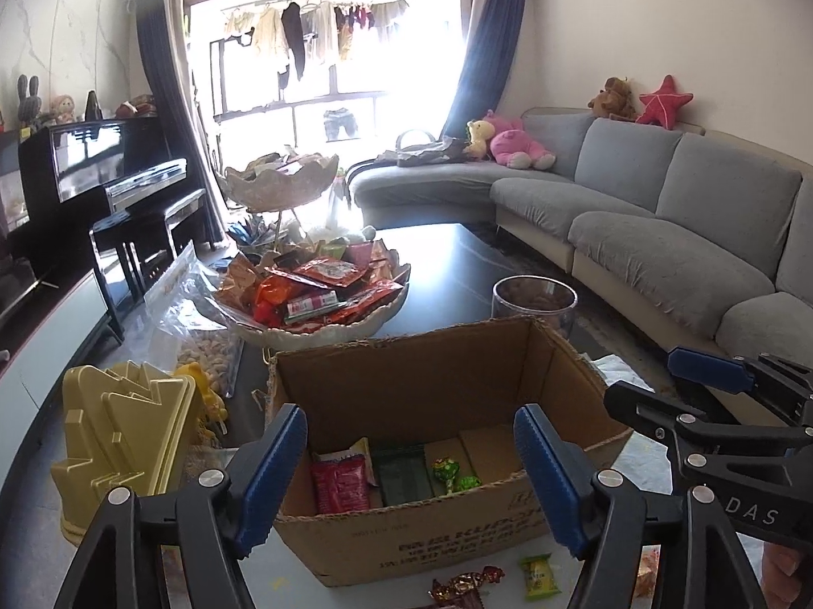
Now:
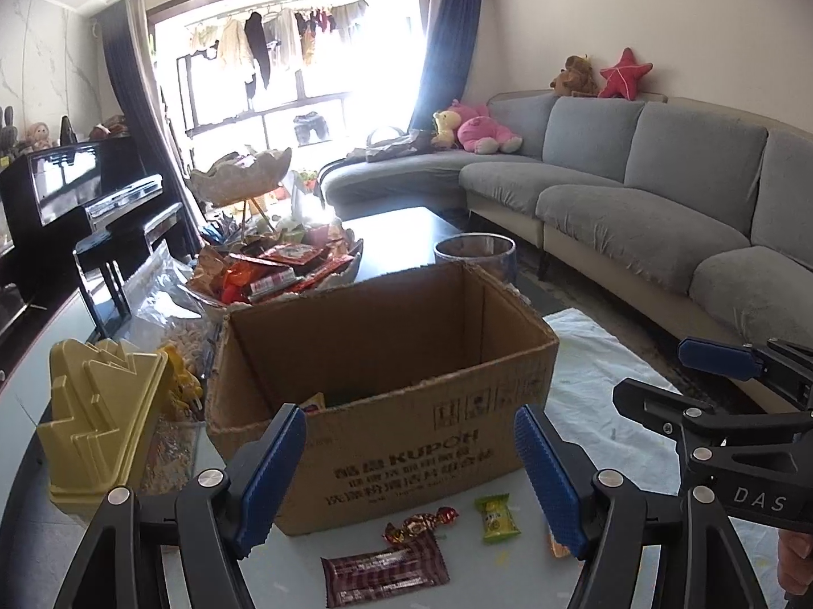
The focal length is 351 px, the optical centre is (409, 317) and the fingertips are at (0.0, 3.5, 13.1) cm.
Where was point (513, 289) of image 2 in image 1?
[589, 361]
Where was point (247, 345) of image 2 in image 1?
[293, 391]
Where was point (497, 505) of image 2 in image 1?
[541, 565]
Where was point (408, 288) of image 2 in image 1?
[475, 342]
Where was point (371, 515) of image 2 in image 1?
[416, 570]
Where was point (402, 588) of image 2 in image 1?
out of view
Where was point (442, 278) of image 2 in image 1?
[509, 333]
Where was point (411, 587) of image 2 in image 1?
out of view
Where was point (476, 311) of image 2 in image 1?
[539, 371]
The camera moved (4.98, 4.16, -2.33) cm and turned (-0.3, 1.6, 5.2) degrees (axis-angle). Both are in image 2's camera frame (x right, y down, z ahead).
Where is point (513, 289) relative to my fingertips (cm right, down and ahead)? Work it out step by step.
Match in image 1: (589, 361)
Lens distortion: too large to triangulate
Depth ≈ 26.6 cm
Right of the camera ≈ 8.1 cm
Down from the camera ≈ -2.2 cm
From the fingertips = (right, down, depth) − fingertips = (8.1, -2.2, 26.6) − (0.0, 3.5, 13.1) = (8.1, -5.7, 13.5) cm
Between the fingers? no
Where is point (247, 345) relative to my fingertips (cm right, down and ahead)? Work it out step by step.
Match in image 1: (293, 391)
Lens distortion: small
Without the rotation = (293, 391) rotated by (0.3, -1.6, -5.2) degrees = (289, 401)
Parallax in y = 401 − 345 = 56 px
Pixels from centre = 401 − 317 = 84 px
Depth = (focal length × move down − pixels from centre × move ahead) ÷ parallax = (351 × 4.16 − 84 × (-2.33)) ÷ 56 = (1460.16 − (-195.72)) ÷ 56 = 1655.88 ÷ 56 = 29.6 cm
Right of the camera ≈ -14.8 cm
Down from the camera ≈ 2.5 cm
From the fingertips = (right, down, depth) − fingertips = (-14.8, 2.5, 29.6) − (0.0, 3.5, 13.1) = (-14.8, -1.0, 16.5) cm
Between the fingers? no
